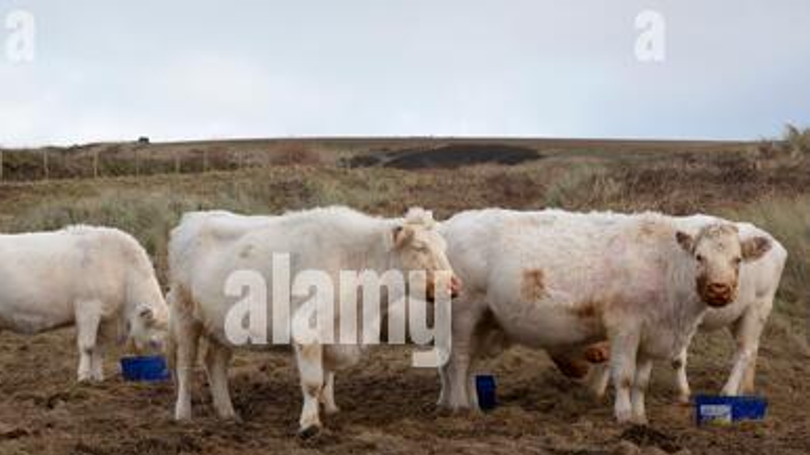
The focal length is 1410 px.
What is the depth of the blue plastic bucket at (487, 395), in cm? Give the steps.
Endpoints: (485, 374), (487, 410)
Actual size ≈ 33.6 cm
Size in the image = √((487 − 485)² + (410 − 374)²) = 36 px
Distance = focal length × actual size / size in the image = 1410 × 33.6 / 36 = 1316.0 cm
